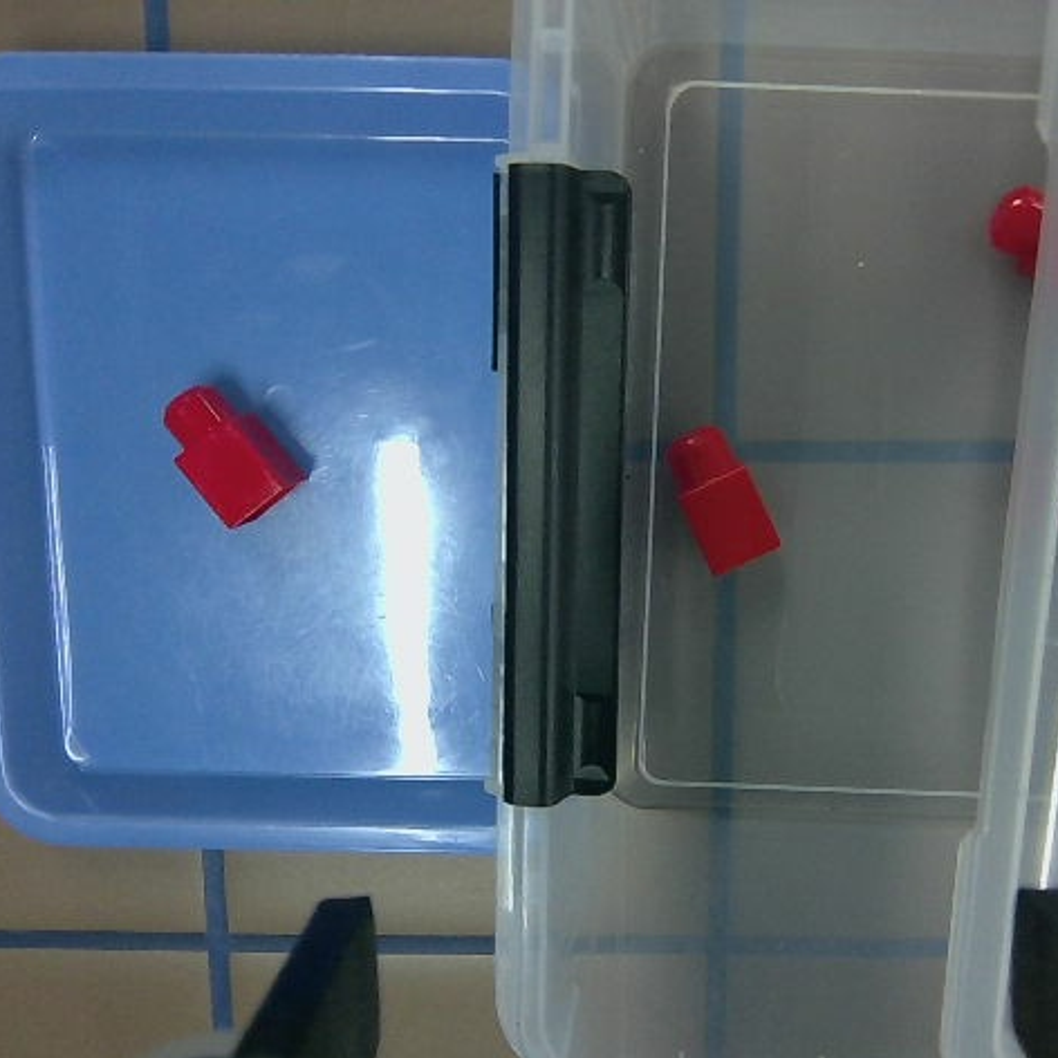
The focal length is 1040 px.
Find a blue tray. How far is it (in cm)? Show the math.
Pixel: (254, 225)
Edge pixels: (206, 846), (218, 57)
Size in the image = sqrt((218 - 206)^2 + (846 - 57)^2) = 789 px
Physical size ≈ 33.1 cm
Depth = focal length * physical size / size in the image = 1040 * 33.1 / 789 = 43.6 cm
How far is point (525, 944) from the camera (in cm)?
31.3
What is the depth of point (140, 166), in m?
0.437
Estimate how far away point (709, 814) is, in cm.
48.0
